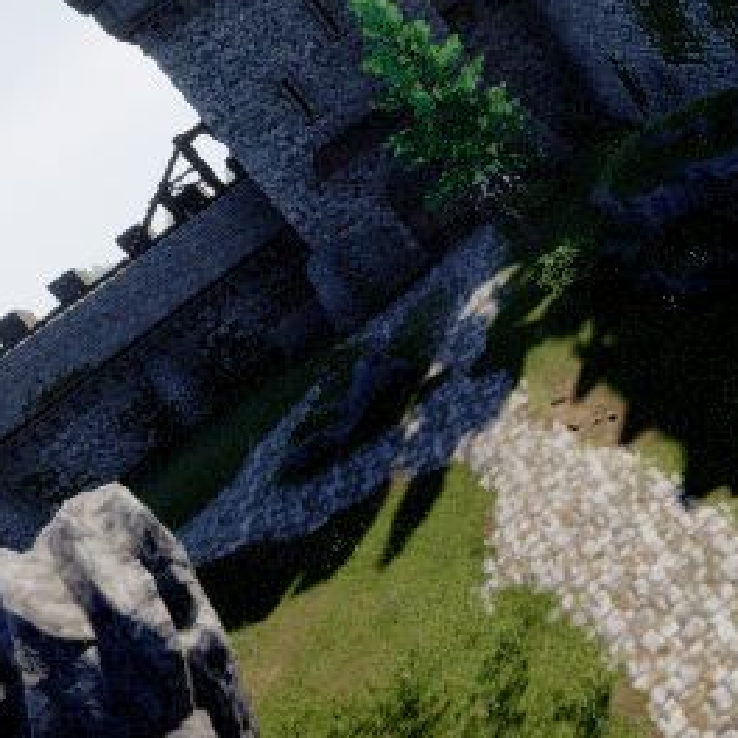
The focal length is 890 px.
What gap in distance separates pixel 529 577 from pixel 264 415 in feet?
63.8

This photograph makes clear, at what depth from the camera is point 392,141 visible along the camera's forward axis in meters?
29.1

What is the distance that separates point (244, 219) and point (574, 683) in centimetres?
2941

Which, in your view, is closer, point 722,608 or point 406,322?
point 722,608

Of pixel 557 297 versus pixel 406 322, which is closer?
pixel 557 297

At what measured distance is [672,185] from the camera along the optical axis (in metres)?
20.9

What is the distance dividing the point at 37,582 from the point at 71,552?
0.58 m

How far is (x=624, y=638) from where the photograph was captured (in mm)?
14215

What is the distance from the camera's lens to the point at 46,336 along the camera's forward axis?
4091cm

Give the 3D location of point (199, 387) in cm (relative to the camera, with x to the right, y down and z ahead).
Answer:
(-683, 40, 4185)

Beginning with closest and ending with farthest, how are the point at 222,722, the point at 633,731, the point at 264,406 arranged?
the point at 633,731, the point at 222,722, the point at 264,406

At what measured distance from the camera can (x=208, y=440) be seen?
125 feet

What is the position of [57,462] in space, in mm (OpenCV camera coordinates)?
(-12590, 3449, 43206)

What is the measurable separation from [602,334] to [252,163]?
61.6 feet

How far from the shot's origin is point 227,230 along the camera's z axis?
40.2m

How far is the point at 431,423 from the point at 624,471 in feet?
27.3

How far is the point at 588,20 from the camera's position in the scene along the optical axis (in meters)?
32.5

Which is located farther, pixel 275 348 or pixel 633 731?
pixel 275 348

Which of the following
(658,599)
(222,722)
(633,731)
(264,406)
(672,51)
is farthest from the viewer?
(264,406)

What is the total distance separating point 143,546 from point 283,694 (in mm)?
4751

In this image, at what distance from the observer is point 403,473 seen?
24.0m

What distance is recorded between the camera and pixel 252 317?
42004mm

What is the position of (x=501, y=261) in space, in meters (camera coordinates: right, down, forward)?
(4.77, -3.90, 31.47)
